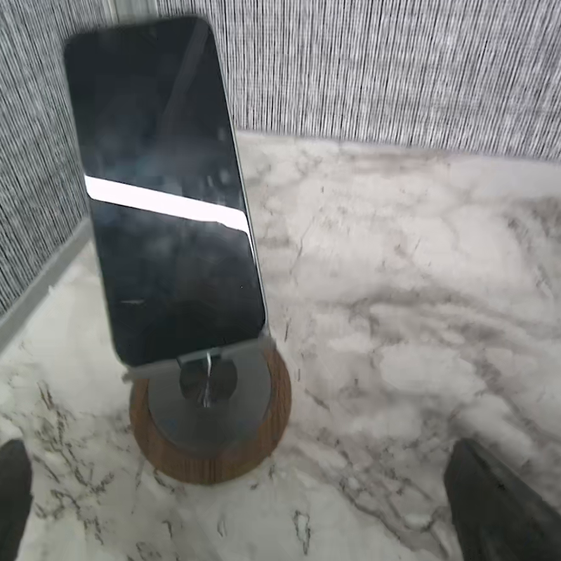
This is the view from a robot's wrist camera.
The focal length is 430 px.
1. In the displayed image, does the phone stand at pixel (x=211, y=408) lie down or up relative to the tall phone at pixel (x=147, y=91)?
down
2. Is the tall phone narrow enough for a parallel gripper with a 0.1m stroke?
yep
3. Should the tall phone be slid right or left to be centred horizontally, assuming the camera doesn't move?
right
